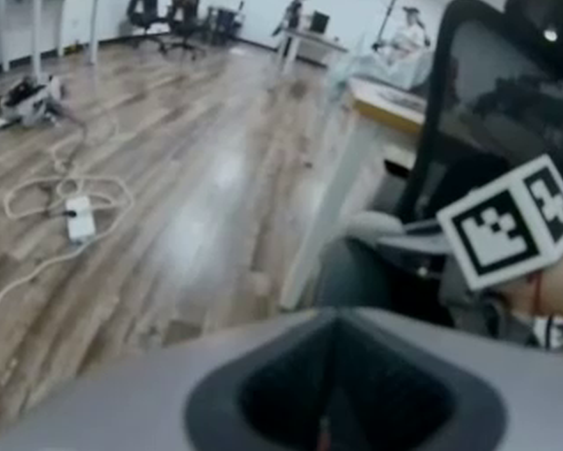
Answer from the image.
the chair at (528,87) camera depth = 30.6 cm
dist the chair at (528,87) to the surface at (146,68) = 325.8 cm
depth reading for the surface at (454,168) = 39.0 cm
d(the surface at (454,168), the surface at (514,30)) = 28.2 cm
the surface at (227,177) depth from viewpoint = 143.6 cm
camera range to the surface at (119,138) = 144.7 cm
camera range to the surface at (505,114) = 33.5 cm
